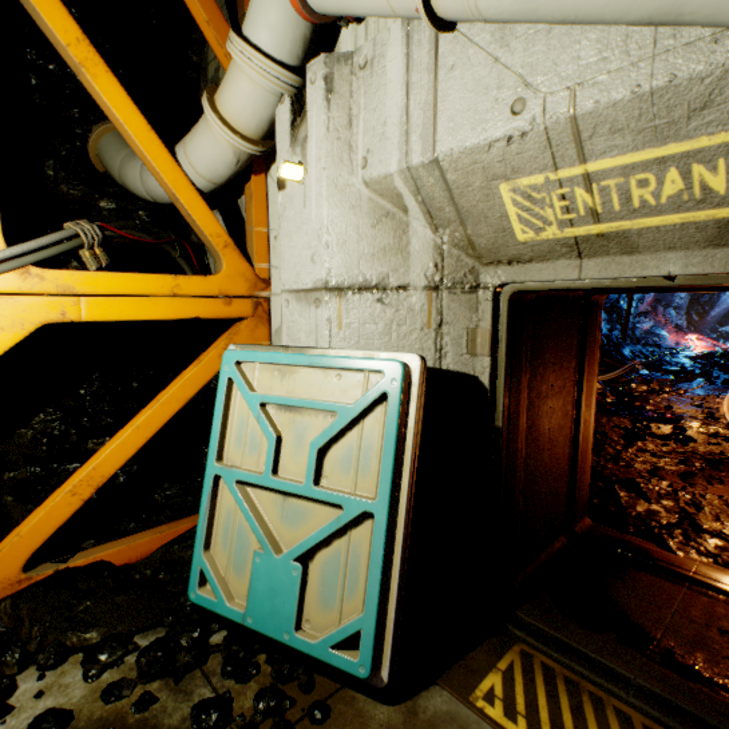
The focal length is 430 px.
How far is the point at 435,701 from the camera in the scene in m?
2.56

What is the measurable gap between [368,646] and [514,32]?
131 inches

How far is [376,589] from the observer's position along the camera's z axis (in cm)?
248

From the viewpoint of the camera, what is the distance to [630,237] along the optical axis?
2226mm

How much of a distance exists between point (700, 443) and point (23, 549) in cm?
855

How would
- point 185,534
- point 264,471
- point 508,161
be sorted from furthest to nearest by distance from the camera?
point 185,534
point 264,471
point 508,161

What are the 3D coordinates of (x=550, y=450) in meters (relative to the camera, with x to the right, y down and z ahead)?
(1.63, 0.76, 3.81)

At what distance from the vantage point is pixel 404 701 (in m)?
2.56

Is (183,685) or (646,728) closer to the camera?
(646,728)

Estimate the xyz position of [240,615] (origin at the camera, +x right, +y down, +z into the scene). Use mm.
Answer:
(-849, 1704, 2866)

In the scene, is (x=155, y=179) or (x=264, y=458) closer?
(x=264, y=458)

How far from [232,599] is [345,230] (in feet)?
8.94

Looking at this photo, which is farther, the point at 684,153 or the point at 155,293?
the point at 155,293

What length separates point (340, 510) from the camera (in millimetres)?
2769

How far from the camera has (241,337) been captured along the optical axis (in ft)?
14.1

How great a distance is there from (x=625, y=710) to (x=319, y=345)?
9.55 ft

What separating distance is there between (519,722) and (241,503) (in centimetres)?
211

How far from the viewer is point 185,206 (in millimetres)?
3808

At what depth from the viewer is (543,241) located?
2.52m

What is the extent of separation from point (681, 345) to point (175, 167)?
813 inches

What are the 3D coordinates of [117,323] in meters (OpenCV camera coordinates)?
(-2.93, -0.49, 4.99)

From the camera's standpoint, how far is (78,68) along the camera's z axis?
10.6ft

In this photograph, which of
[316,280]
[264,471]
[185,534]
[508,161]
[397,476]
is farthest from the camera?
[185,534]
